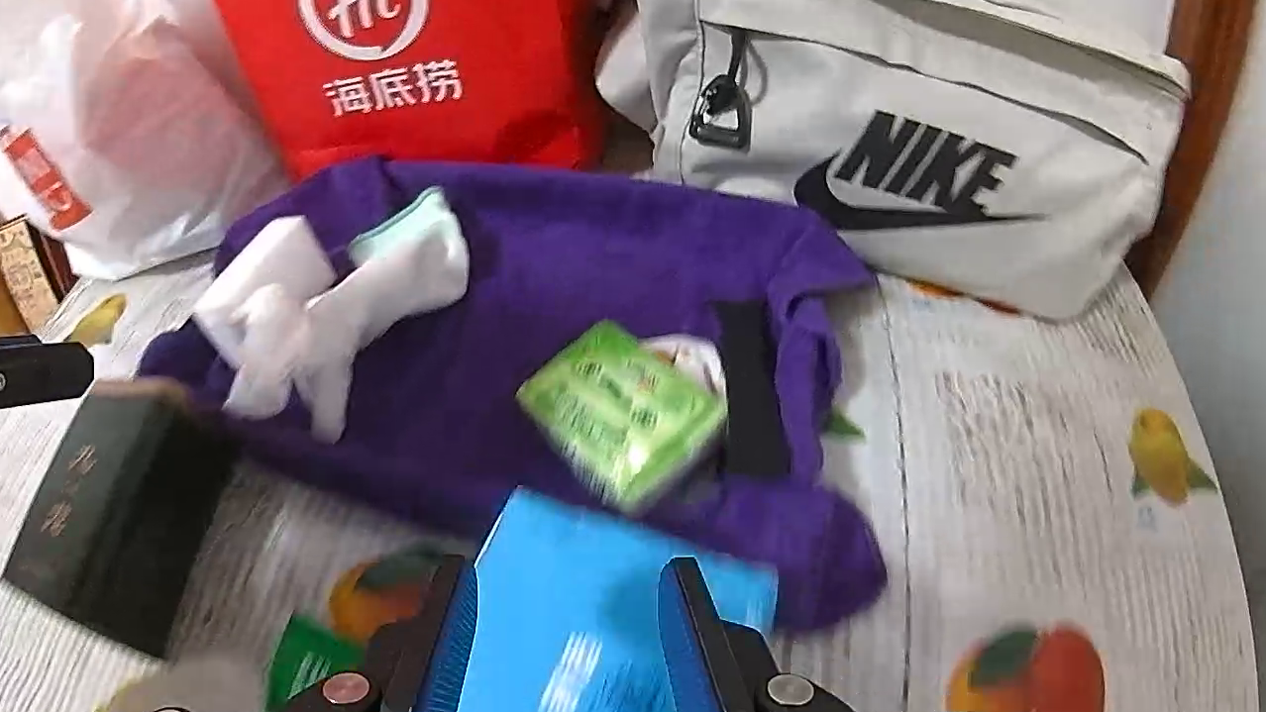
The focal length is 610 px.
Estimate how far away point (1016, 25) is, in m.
0.190
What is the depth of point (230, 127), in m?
0.365
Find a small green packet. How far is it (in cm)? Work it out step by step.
Position in the image: (629, 421)
Endpoints: (567, 462), (674, 367)
Size in the image = sqrt((674 - 567)**2 + (462 - 367)**2) = 143 px
Real size ~ 5.7 cm
Distance from the camera = focal length * real size / size in the image = 610 * 5.7 / 143 = 24.3 cm
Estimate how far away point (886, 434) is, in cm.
24.8
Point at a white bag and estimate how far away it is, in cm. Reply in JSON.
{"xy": [981, 140], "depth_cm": 22.6}
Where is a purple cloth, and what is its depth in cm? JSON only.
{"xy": [568, 252], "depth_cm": 33.9}
